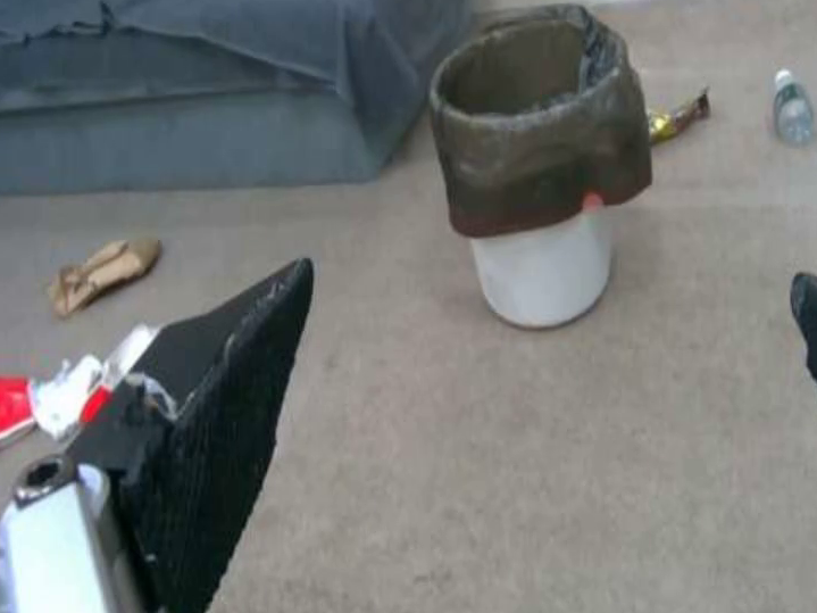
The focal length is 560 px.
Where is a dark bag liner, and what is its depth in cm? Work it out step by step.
Position in the image: (540, 118)
Opposite edges: (436, 139), (643, 98)
Span in the image = √((643 − 436)² + (139 − 98)²) = 211 px
True span ≈ 25.9 cm
Distance = focal length × true span / span in the image = 560 × 25.9 / 211 = 68.7 cm
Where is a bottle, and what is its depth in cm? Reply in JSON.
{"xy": [793, 116], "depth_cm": 96.9}
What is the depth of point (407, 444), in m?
0.71
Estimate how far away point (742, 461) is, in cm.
60.3
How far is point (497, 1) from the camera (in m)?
1.70
